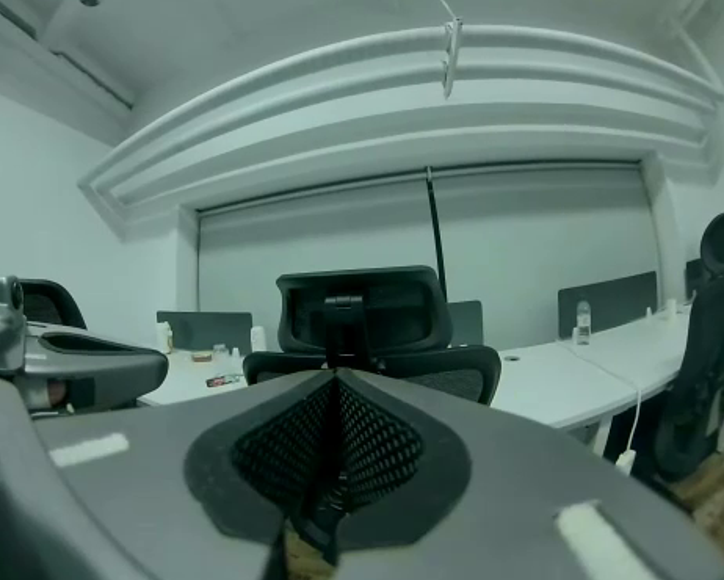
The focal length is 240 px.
(1) What distance is pixel column 174, row 286 from the camera at?
Solution: approximately 1.35 m
(2) Depth order question: does pixel column 467, row 312 come after pixel column 492, row 242 going away from the camera?
Solution: no
(3) Roughly how far is pixel column 314, row 226 from pixel column 492, row 242 in the actual scene?
Solution: approximately 1.05 m
(4) depth check: pixel column 275, row 196 vs pixel column 254, row 159, which is farther
Solution: pixel column 275, row 196
(5) depth of pixel column 246, row 176
Solution: approximately 1.25 m
